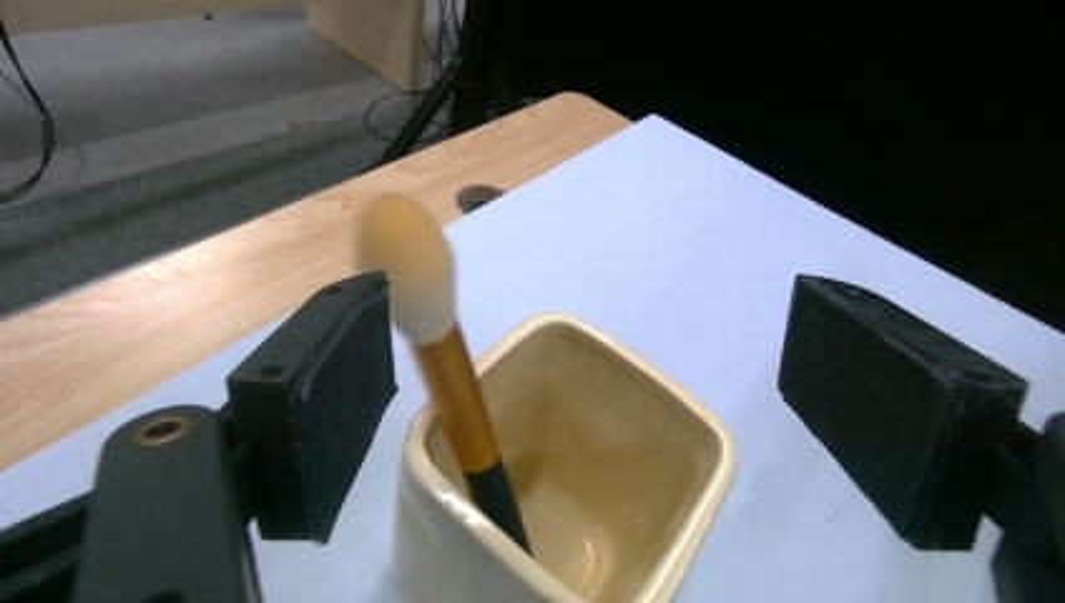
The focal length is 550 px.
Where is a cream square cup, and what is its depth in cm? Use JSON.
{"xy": [619, 448], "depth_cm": 21.1}
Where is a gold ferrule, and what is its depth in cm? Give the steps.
Position in the image: (440, 355)
Opposite edges: (436, 408), (482, 393)
Apparent span = √((482 − 436)² + (408 − 393)²) = 48 px
Physical span ≈ 1.3 cm
Distance = focal length × physical span / apparent span = 550 × 1.3 / 48 = 14.9 cm
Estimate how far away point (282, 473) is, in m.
0.069
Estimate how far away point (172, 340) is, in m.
0.299
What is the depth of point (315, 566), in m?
0.222
